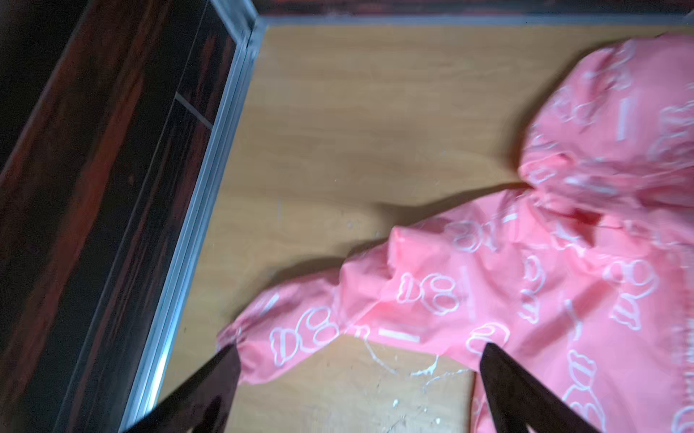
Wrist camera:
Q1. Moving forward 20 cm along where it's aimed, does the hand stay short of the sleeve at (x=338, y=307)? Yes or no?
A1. no

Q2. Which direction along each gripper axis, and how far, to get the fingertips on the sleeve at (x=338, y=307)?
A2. left 1.3 cm, down 12.2 cm, forward 13.8 cm

